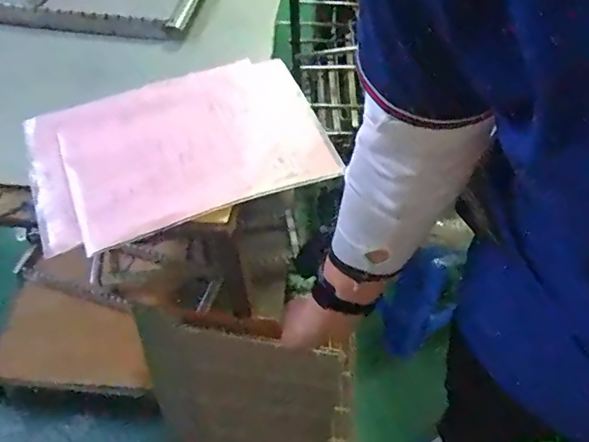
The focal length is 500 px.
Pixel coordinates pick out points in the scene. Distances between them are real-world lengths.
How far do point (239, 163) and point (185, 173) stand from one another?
0.210 feet

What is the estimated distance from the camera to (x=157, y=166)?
59.2 centimetres

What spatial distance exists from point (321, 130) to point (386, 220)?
23.5 centimetres

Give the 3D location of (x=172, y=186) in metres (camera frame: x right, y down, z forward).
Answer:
(-0.140, -0.040, 0.574)

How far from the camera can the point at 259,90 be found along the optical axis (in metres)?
0.671

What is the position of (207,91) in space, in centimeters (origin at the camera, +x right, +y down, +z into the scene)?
(-11.4, -17.0, 65.7)

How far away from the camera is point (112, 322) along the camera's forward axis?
46.00 inches

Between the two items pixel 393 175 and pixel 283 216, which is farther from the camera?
pixel 283 216

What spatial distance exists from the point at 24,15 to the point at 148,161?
0.400m

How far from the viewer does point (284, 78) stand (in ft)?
2.242

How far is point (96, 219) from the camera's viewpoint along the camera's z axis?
54.9 cm

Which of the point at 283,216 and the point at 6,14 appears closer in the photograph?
the point at 283,216

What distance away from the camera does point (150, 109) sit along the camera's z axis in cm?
62.8

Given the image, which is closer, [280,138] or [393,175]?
[393,175]

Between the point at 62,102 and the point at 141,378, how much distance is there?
68.0 cm

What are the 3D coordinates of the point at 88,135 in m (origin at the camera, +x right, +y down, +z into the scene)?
(-0.251, -0.104, 0.612)

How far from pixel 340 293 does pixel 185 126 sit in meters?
0.285

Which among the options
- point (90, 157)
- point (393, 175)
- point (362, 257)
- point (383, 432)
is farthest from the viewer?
point (383, 432)

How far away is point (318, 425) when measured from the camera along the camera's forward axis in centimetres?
115.9

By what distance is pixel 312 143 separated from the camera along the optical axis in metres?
0.616

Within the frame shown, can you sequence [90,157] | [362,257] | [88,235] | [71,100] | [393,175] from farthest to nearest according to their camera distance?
[71,100] → [90,157] → [88,235] → [362,257] → [393,175]

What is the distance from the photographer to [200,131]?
61.8cm

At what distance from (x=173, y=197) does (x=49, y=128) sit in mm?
199
